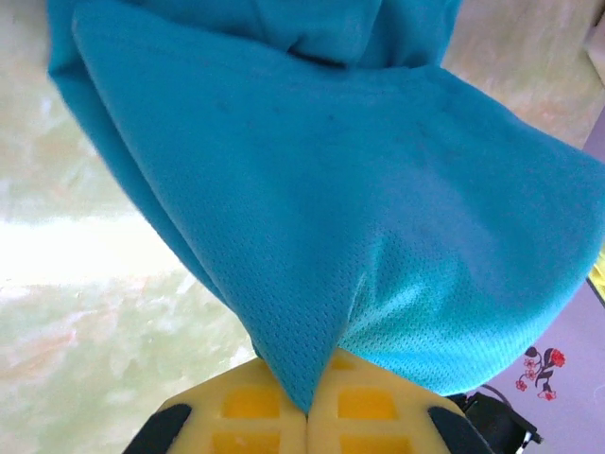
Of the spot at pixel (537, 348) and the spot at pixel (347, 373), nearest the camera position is the spot at pixel (347, 373).
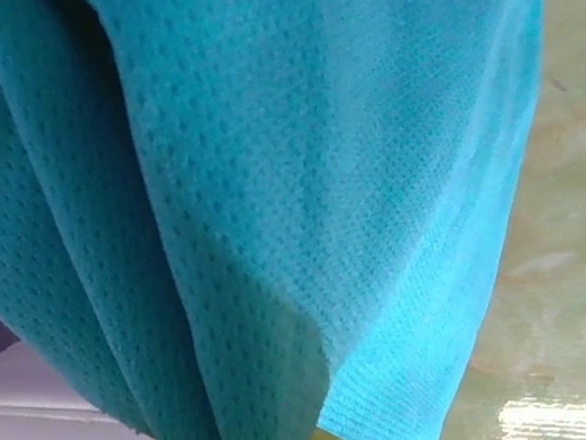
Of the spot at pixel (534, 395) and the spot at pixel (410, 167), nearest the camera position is the spot at pixel (410, 167).
